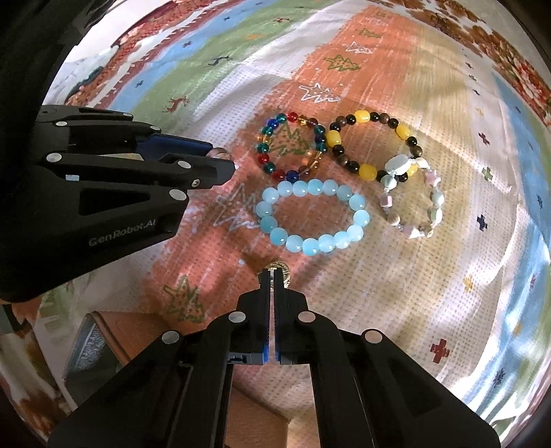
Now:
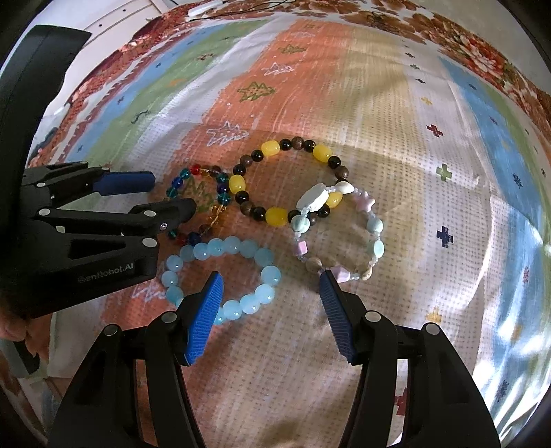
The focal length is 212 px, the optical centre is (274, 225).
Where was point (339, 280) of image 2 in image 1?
[412, 234]
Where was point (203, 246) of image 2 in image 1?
[303, 184]
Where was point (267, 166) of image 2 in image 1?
[357, 130]
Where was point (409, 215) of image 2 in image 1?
[460, 198]
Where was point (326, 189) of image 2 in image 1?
[409, 160]
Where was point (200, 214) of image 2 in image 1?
[296, 156]
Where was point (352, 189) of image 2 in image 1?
[426, 165]
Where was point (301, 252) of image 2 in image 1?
[388, 205]
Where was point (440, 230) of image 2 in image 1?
[479, 216]
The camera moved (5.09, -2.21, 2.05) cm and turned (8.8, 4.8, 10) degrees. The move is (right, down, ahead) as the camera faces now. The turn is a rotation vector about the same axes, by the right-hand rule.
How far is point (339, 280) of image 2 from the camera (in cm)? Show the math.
Same point in image 1: (412, 234)
Lens distortion: too large to triangulate
Estimated depth ≈ 11.6 cm
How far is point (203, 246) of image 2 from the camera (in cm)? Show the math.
Same point in image 1: (303, 184)
Lens distortion: small
With the camera's turn undone = (303, 184) rotated by (-8.8, -4.8, -10) degrees = (280, 214)
Parallax in x = 280 − 203 = 77 px
Pixels from centre = 280 − 274 = 6 px
Depth = (focal length × move right − pixels from centre × move ahead) / parallax = (212 × 5.09 − 6 × 2.05) / 77 = (1079.08 − 12.3) / 77 = 1066.78 / 77 = 13.9 cm
